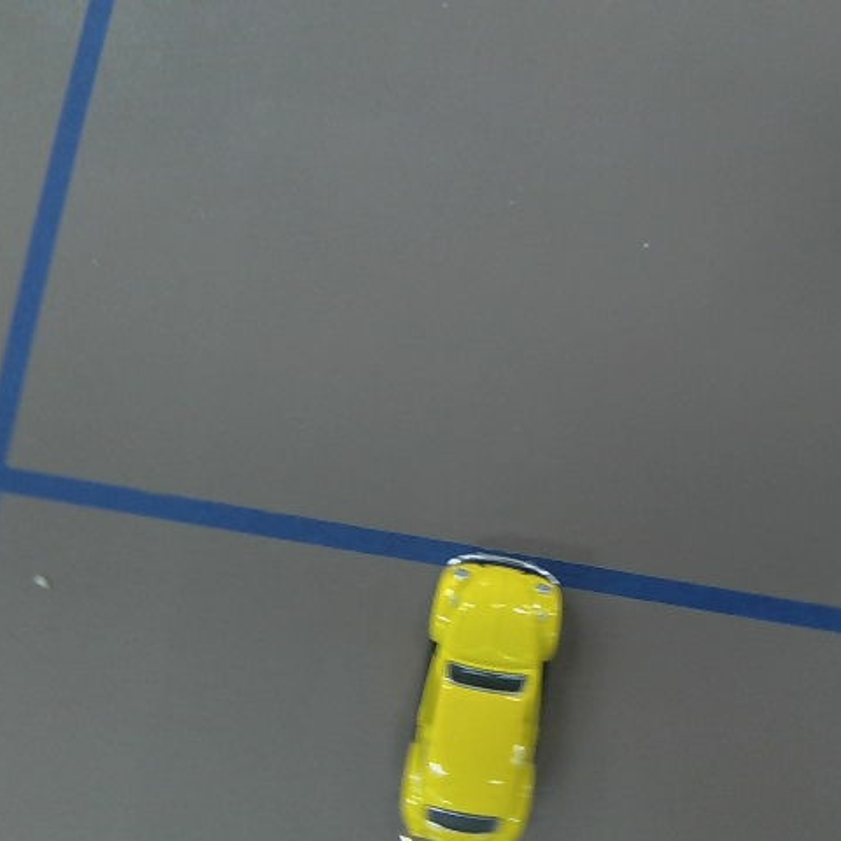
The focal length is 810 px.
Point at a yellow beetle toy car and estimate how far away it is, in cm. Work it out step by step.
Location: (496, 605)
Opposite edges: (424, 691), (540, 711)
Size in the image = √((540 − 424)² + (711 − 691)²) = 118 px
True size ≈ 4.4 cm
Distance from the camera = focal length × true size ÷ size in the image = 810 × 4.4 ÷ 118 = 30.2 cm
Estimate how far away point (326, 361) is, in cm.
33.1
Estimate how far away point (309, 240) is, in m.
0.335
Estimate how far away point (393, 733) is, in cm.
32.1
